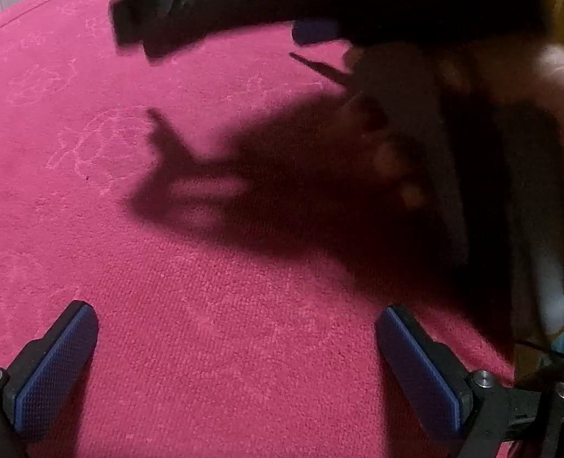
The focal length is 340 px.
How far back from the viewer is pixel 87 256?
116 mm

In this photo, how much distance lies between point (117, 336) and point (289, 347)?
58 mm

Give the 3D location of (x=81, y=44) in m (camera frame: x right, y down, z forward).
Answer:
(-0.166, -0.157, 0.216)

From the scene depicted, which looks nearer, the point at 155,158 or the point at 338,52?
the point at 155,158

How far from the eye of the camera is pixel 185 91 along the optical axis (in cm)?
18.1

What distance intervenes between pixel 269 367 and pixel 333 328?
26 millimetres

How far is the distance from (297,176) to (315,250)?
3.9cm

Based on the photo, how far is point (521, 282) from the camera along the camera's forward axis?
3.54 inches

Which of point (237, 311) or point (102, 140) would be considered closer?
point (237, 311)

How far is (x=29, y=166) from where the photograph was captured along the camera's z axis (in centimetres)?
13.7

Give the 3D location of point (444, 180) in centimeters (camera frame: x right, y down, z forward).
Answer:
(5.4, -1.5, 10.1)

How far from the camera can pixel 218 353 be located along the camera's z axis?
10.4cm

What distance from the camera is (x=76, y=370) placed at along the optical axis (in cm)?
8.1

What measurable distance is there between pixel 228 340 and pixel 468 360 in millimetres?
92

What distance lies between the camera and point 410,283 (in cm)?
12.7

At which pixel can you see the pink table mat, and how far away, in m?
(188,198), 0.137 m

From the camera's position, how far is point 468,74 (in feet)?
0.255
